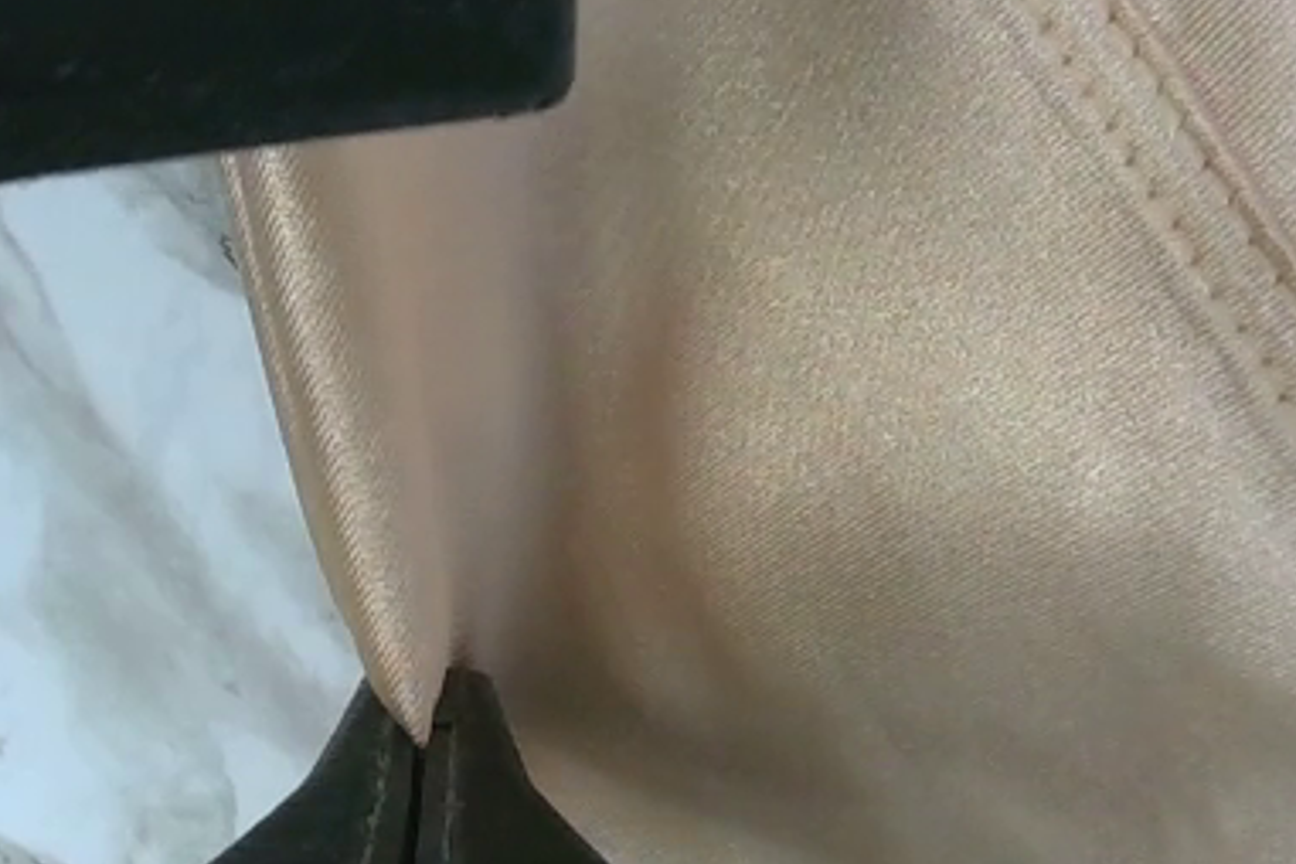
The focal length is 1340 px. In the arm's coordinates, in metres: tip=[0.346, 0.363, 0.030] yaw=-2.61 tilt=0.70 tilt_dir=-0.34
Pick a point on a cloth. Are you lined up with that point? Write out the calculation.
Cloth: pixel (960, 433)
Going straight down, the gripper lands at: (478, 664)
Gap right in the image ≈ 0.051 m
Gap up in the image ≈ 0.036 m
Image right, in the arm's axes = (cos(yaw), sin(yaw)) = (cos(-2.61), sin(-2.61)) = (-0.862, -0.507)
Image up, in the arm's axes = (-sin(yaw), cos(yaw)) = (0.507, -0.862)
Move = gap right × image right + gap up × image up = 0.051 × (-0.862, -0.507) + 0.036 × (0.507, -0.862) = (-0.026, -0.057) m
Goal = tip + move = (0.346, 0.363) + (-0.026, -0.057) = (0.320, 0.306) m
Length of the move = √((-0.026)² + (-0.057)²) = 0.063 m
Lined up (within 0.02 m)? 0.063 ≥ 0.02, so no
